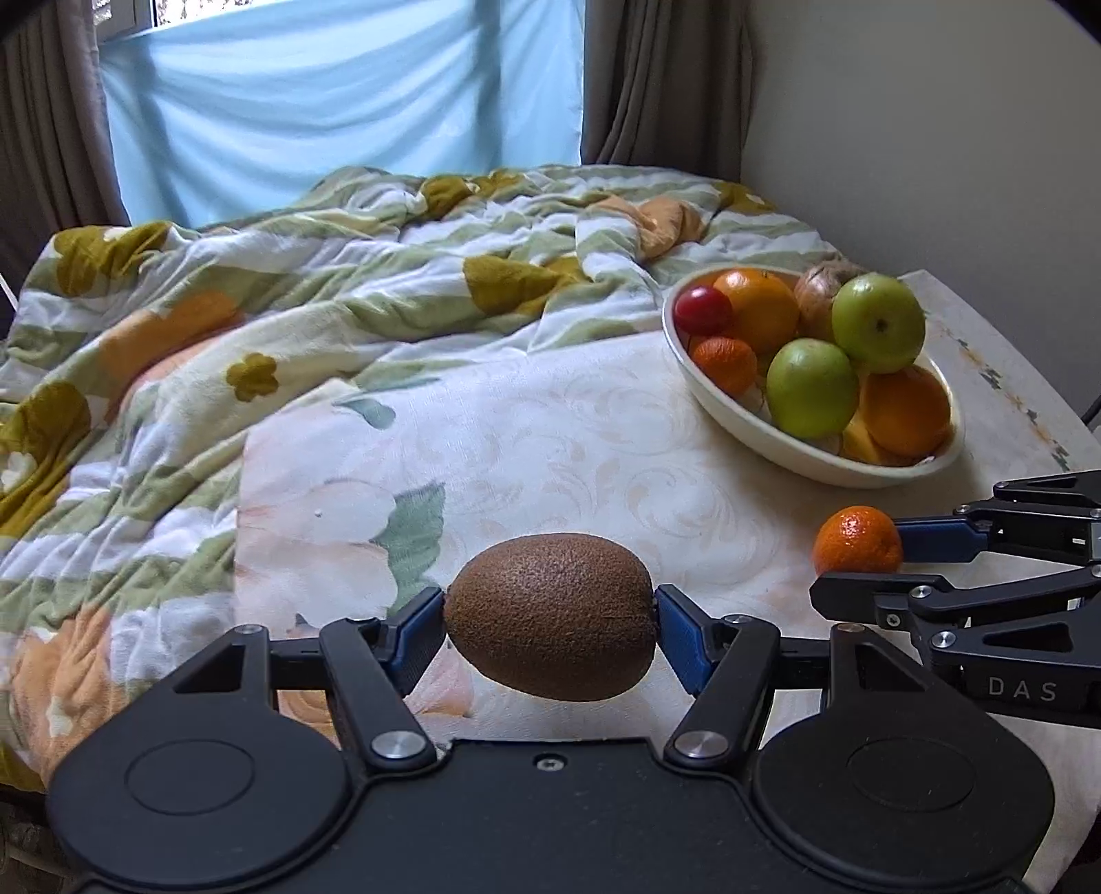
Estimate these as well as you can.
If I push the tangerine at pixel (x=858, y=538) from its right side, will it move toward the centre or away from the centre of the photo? toward the centre
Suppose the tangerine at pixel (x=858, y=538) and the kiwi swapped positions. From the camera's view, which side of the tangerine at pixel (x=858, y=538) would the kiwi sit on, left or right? right
